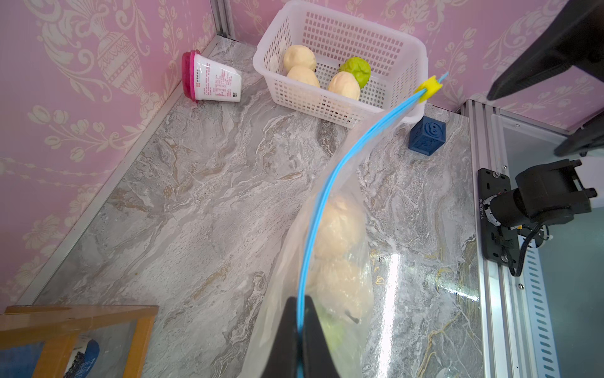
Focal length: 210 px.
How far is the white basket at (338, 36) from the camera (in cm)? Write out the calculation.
True size: about 25.3 cm
Edges: (323, 118), (357, 17)
Size in the image = sqrt((357 - 323)^2 + (118 - 17)^2) = 107 px
Distance = focal length * true size / size in the image = 210 * 25.3 / 107 = 49.7 cm
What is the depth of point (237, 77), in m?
0.455
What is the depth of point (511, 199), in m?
0.405
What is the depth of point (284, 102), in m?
0.489
